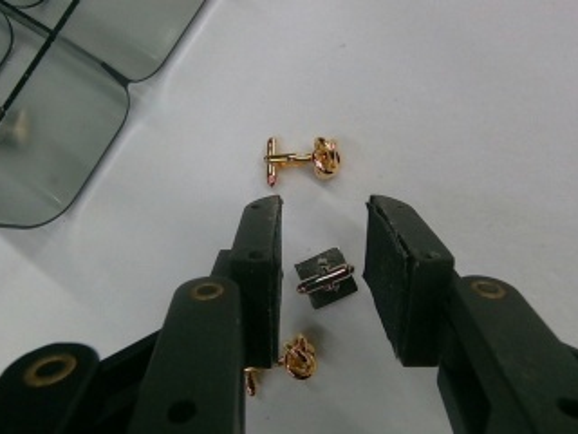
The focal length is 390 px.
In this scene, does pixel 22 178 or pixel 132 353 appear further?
pixel 22 178

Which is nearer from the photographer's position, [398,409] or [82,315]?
[398,409]

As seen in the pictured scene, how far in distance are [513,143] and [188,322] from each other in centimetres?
11.5

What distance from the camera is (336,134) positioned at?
0.135 metres

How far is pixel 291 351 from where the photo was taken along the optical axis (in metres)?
0.121

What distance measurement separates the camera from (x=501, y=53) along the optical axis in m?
0.128

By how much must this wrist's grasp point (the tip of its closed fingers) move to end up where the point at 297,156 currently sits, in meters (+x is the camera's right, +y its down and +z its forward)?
(-0.010, -0.027, 0.019)

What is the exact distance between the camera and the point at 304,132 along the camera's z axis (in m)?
0.137

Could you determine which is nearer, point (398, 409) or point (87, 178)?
point (398, 409)

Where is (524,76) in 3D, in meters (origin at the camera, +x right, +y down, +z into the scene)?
(0.078, -0.046, 0.126)

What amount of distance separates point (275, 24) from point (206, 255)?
0.087m

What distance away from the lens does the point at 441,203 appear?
0.412ft

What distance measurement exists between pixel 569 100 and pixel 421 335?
103 mm

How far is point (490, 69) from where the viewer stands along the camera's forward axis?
128mm

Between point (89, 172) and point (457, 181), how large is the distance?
13.1 centimetres

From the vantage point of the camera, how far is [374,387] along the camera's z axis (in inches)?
4.80

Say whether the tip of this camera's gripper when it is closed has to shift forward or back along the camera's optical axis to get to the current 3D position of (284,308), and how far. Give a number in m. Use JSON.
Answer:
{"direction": "forward", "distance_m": 0.018}

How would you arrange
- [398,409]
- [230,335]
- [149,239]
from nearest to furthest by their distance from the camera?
[230,335], [398,409], [149,239]

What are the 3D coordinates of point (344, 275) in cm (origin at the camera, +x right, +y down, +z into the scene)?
(1.6, 1.7, 11.5)

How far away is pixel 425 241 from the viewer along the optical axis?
74mm

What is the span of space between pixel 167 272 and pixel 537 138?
13.2cm

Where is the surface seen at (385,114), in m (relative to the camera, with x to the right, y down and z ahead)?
(0.033, -0.035, 0.133)

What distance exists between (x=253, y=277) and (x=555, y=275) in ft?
0.320

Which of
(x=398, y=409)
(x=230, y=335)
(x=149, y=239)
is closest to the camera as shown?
(x=230, y=335)

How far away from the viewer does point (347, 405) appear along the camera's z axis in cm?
12.3

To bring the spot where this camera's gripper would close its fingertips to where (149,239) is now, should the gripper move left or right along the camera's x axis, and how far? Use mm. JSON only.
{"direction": "left", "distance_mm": 63}

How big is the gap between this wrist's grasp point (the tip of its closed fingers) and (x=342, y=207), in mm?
22
